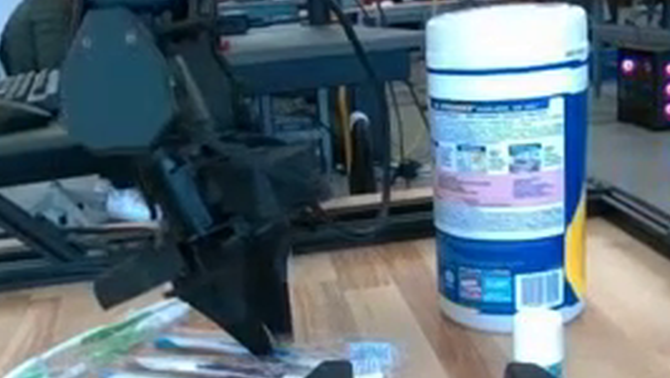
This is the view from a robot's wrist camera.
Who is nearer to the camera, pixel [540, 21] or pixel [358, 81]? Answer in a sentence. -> The closer one is pixel [540, 21].
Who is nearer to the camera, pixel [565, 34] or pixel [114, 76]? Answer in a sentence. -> The closer one is pixel [114, 76].
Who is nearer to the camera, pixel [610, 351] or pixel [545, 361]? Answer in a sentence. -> The closer one is pixel [545, 361].
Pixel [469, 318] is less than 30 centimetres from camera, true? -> No
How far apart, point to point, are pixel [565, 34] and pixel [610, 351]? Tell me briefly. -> About 20.6 centimetres, straight-line.
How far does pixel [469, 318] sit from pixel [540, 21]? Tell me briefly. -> About 20.5 centimetres.
